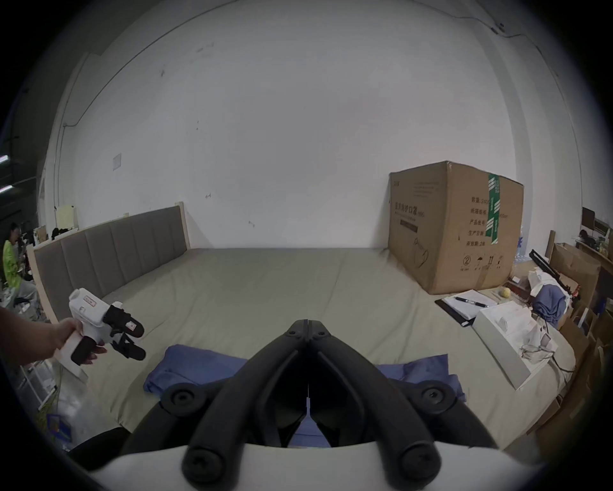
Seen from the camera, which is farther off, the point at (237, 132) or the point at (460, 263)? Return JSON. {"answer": "point at (237, 132)"}
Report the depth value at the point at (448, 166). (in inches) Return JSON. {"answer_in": 17}
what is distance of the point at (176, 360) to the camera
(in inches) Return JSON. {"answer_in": 12}
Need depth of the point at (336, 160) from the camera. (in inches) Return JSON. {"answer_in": 41}
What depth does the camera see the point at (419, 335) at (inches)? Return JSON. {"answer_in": 16}
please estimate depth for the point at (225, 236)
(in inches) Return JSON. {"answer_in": 49}
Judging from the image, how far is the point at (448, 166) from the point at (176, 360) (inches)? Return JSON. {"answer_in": 38}
